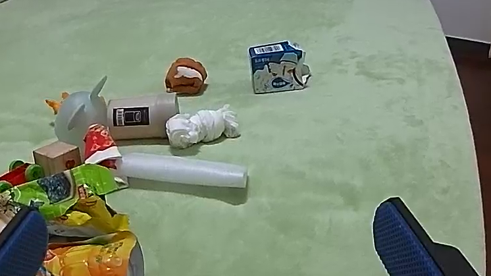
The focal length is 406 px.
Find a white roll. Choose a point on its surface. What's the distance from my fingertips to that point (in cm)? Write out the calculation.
Where the fingertips would meet: at (213, 207), depth: about 12.9 cm
White roll: at (184, 170), depth: about 35.5 cm
Ahead = object depth - fingertip depth = 35.5 - 12.9 = 22.6 cm
Right of the fingertips: about -2.4 cm
Down from the fingertips: about 3.0 cm
Total distance = sqrt(ahead^2 + right^2 + down^2) = sqrt(22.6^2 + (-2.4)^2 + 3.0^2) = 22.9 cm
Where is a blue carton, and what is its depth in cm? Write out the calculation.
Location: (275, 67)
Edges: (250, 71), (305, 63)
Size in pixels = sqrt((305 - 250)^2 + (71 - 63)^2) = 56 px
Real size: about 7.5 cm
Distance from the camera = focal length * real size / size in pixels = 406 * 7.5 / 56 = 54.4 cm
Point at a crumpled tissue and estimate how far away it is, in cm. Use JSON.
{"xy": [203, 126], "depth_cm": 42.6}
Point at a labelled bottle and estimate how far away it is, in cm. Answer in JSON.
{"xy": [140, 111], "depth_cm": 43.2}
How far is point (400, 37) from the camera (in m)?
0.72
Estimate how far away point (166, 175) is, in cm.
35.7
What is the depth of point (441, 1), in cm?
196.5
